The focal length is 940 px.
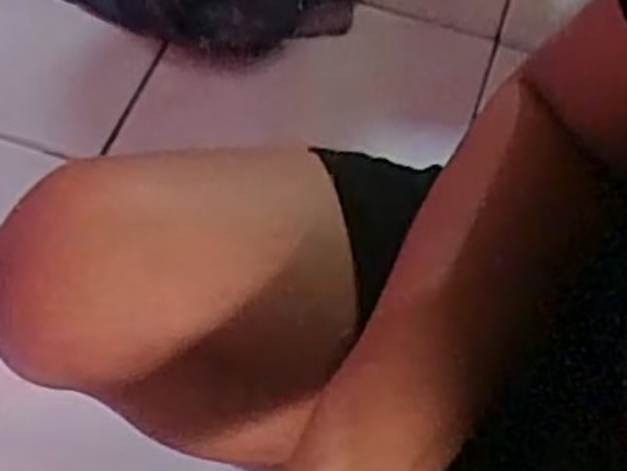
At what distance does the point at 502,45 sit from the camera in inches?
38.83

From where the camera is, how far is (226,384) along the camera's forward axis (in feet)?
1.260

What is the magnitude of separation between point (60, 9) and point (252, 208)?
0.663 metres

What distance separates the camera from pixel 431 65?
41.32 inches

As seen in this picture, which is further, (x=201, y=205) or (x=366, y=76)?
(x=366, y=76)

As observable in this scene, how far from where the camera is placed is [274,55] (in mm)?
948

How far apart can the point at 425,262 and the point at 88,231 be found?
130 millimetres

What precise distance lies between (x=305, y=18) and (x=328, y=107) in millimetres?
115

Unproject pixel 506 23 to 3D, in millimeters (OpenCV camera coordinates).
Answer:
(194, -215, 990)

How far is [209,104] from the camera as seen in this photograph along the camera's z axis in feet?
3.195

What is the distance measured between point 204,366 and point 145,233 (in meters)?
0.060

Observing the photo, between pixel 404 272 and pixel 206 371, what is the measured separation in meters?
0.095

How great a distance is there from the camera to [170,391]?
37.8cm

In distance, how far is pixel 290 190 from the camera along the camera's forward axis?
0.417 m

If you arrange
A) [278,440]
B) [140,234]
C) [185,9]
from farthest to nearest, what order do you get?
[185,9], [278,440], [140,234]

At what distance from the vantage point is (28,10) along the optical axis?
979 millimetres

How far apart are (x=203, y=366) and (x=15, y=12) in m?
0.722

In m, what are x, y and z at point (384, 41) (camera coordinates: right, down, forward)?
(0.072, -0.202, 1.003)

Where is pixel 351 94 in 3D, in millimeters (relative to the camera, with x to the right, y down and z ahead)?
(39, -152, 1032)

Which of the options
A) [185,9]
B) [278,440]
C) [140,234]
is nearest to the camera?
[140,234]

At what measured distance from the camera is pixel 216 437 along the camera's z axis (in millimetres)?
397
